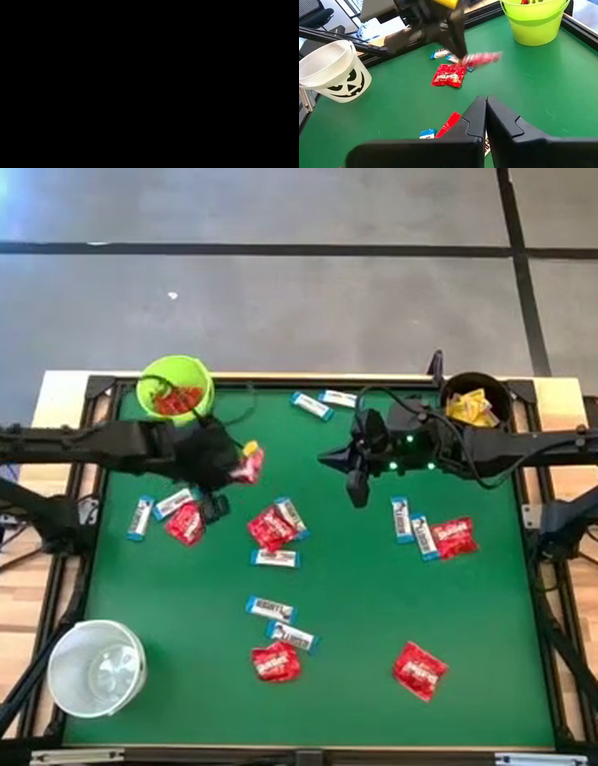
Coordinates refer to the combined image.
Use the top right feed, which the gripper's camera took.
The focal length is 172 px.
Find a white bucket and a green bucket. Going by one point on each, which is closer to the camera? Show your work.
White bucket: pixel (332, 72), depth ≈ 39.0 cm
Green bucket: pixel (537, 11), depth ≈ 33.6 cm
Comparison: 33.6 < 39.0
Closer to the camera: green bucket
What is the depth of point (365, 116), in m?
0.406
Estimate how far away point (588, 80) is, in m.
0.316
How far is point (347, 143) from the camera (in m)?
0.364
